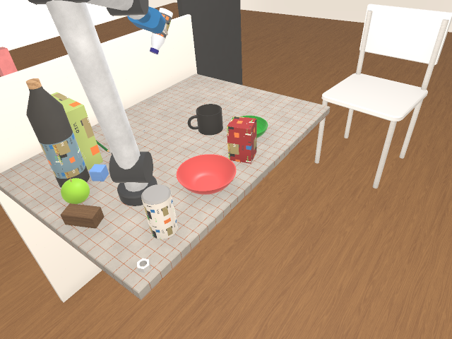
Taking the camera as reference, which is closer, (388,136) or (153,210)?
(153,210)

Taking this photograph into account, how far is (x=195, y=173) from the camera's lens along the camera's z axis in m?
0.978

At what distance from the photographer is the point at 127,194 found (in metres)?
0.882

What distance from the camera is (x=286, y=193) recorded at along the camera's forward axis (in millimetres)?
1910

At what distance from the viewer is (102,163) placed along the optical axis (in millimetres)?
1063

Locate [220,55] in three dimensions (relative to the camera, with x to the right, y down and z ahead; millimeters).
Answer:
(-40, -854, 2509)

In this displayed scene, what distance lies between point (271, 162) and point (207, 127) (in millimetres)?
268

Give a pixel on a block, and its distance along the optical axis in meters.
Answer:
(82, 215), 0.824 meters

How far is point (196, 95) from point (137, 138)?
1.226ft

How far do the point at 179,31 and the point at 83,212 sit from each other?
0.954m

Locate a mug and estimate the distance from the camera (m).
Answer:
[207, 122], 1.134 m

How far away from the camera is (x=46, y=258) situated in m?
1.294

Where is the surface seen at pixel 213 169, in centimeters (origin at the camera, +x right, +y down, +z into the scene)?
(-3.6, -0.1, 98.6)

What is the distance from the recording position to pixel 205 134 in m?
1.166

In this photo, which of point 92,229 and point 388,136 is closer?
point 92,229

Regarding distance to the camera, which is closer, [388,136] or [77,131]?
[77,131]

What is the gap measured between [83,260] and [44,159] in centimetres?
55.3

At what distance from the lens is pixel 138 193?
34.80 inches

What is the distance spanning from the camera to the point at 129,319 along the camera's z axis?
135.9 centimetres
